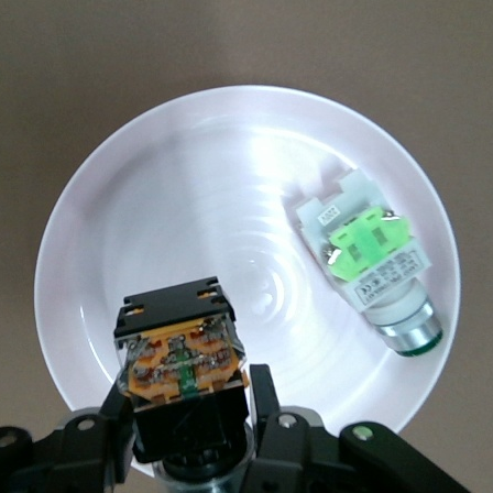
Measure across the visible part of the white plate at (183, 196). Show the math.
True size ≈ 17.7 cm
Opposite edges: (44, 236), (459, 274)
Size in the image = √((459 − 44)² + (274 − 236)²) = 417 px
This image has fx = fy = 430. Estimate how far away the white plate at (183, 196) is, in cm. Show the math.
Depth = focal length × true size / size in the image = 430 × 17.7 / 417 = 18.3 cm
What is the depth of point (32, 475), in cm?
10.3
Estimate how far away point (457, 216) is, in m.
0.20
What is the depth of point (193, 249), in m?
0.20
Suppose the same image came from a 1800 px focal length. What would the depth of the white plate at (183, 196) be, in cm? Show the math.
Depth = focal length × true size / size in the image = 1800 × 17.7 / 417 = 76.4 cm
